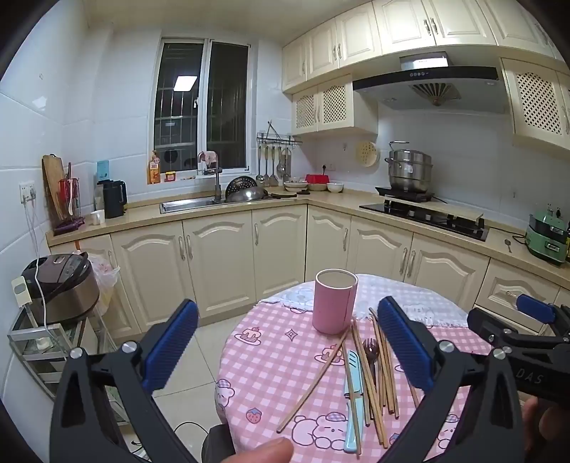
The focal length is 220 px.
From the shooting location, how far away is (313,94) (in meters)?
1.59

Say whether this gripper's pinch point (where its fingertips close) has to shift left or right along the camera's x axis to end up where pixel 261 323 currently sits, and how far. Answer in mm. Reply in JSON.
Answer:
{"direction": "left", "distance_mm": 53}

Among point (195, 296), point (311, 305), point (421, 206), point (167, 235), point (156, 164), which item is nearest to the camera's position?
point (311, 305)

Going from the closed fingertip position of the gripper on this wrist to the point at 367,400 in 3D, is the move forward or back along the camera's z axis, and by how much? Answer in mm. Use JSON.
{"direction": "forward", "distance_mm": 110}

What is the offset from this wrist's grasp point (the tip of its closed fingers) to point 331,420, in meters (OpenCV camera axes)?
(0.060, 0.215, 0.089)

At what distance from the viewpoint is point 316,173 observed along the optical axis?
2189mm

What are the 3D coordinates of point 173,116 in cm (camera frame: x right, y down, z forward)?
(-92.0, -98.0, 140.3)

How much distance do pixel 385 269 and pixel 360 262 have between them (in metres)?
0.18

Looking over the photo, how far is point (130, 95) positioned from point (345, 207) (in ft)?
5.80

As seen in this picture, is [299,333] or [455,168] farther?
[455,168]

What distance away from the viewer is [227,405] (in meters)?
0.24

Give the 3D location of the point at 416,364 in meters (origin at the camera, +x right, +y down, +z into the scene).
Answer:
(0.052, 0.050, 0.065)

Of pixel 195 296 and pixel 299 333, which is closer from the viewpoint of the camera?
pixel 299 333

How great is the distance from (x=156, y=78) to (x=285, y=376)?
2.04m

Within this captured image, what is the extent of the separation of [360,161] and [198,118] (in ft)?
4.60

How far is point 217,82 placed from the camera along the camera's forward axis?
1.49 meters

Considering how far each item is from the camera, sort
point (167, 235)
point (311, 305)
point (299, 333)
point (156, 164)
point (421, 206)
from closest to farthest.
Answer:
1. point (299, 333)
2. point (311, 305)
3. point (421, 206)
4. point (167, 235)
5. point (156, 164)

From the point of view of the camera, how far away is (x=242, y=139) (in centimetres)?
179.8

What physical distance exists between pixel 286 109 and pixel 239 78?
548 mm

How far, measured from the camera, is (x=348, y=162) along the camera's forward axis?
184.1cm

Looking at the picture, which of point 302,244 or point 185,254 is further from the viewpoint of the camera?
point 302,244

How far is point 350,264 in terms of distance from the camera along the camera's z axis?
1.30 metres

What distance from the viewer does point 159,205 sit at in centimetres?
133.4

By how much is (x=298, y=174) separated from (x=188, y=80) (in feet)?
4.55

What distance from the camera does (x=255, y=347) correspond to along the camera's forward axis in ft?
1.20

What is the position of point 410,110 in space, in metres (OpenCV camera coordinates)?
(0.906, -0.938, 1.224)

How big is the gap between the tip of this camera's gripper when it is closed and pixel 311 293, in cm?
43.1
